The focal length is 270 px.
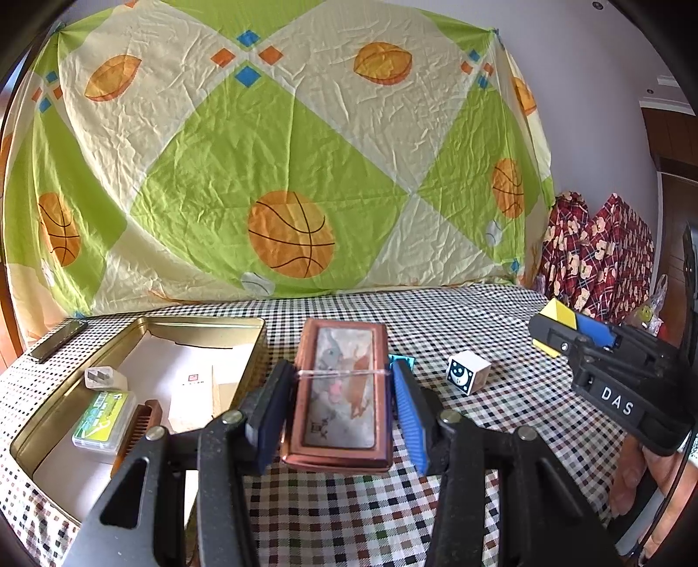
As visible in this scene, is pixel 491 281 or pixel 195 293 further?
pixel 491 281

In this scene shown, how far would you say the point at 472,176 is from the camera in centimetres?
51.7

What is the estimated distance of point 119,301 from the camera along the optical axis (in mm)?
401

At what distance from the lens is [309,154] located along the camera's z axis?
41.6 centimetres

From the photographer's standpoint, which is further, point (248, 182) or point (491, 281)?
point (491, 281)

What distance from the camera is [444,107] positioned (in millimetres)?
449

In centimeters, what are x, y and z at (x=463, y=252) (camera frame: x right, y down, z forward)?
(28.3, -10.6, 56.9)

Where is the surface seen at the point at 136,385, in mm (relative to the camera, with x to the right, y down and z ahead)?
(-233, 99, 225)

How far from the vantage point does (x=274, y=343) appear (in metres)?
0.36

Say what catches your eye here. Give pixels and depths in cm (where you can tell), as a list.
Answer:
- white cube (467, 372): 25.2 cm
- brown comb (138, 425): 16.3 cm
- checkered worktop (502, 419): 21.0 cm
- white plug (100, 378)
- green case (104, 420)
- open gold tin (144, 327): 30.1 cm

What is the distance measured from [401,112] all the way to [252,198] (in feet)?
1.11

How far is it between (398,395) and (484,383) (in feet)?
0.71

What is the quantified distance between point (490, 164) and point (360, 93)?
35.9cm

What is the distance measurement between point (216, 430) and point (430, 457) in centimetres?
6.5

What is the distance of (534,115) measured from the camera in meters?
0.48

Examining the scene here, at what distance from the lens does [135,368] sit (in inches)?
9.79

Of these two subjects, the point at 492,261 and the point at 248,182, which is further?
the point at 492,261

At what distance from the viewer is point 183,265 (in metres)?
0.43
